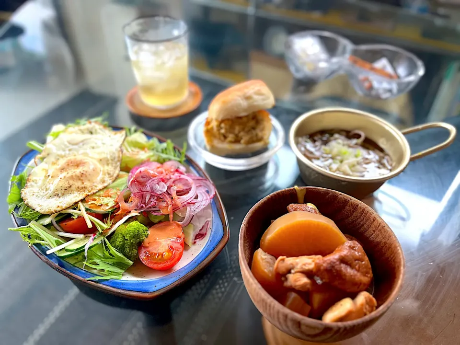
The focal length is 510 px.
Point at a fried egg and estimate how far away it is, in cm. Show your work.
Pixel: (73, 167)
Endpoints: (26, 204), (123, 130)
Size in the image = √((123 − 26)² + (204 − 130)²) = 122 px
Actual size ≈ 13.6 cm
Distance from the camera = focal length × actual size ÷ size in the image = 510 × 13.6 ÷ 122 = 56.9 cm
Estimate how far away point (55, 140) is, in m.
0.59
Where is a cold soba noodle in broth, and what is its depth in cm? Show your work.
Pixel: (345, 153)
Endpoints: (297, 141), (392, 165)
Size in the image = √((392 − 297)² + (165 − 141)²) = 98 px
Actual size ≈ 11.8 cm
Distance from the camera = focal length × actual size ÷ size in the image = 510 × 11.8 ÷ 98 = 61.4 cm
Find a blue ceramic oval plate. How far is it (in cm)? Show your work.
Pixel: (140, 272)
Endpoints: (25, 244), (224, 246)
Size in the image = √((224 − 25)² + (246 − 244)²) = 199 px
Actual size ≈ 19.2 cm
Distance from the camera = focal length × actual size ÷ size in the image = 510 × 19.2 ÷ 199 = 49.2 cm
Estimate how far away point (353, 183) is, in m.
0.54
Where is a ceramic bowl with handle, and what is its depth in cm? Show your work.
Pixel: (371, 132)
Endpoints: (292, 147), (453, 140)
Size in the image = √((453 − 292)² + (147 − 140)²) = 161 px
Actual size ≈ 18.9 cm
Distance from the camera = focal length × actual size ÷ size in the image = 510 × 18.9 ÷ 161 = 59.9 cm
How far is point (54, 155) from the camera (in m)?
0.58
